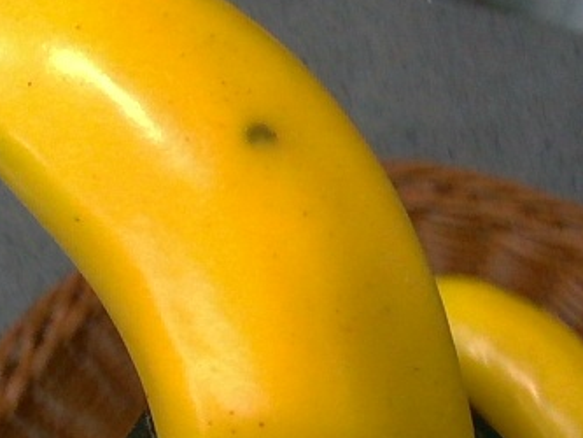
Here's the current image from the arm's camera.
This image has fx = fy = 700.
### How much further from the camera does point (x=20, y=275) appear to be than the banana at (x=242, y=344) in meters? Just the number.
0.214

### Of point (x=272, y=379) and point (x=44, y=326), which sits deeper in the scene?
point (x=44, y=326)

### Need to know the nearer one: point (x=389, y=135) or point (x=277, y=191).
point (x=277, y=191)

